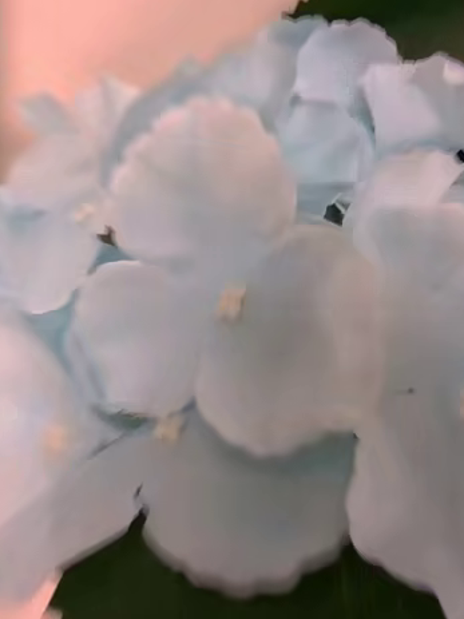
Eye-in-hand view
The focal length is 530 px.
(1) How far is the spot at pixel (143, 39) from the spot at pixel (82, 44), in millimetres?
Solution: Approx. 17 mm.
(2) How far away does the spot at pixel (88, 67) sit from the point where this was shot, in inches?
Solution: Approx. 5.7 in.
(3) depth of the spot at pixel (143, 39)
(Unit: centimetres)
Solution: Approx. 14.2 cm.
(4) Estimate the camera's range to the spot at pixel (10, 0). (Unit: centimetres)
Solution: Approx. 13.7 cm.
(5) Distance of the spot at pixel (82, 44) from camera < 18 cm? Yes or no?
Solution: Yes.
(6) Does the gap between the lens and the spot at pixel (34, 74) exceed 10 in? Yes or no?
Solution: No.
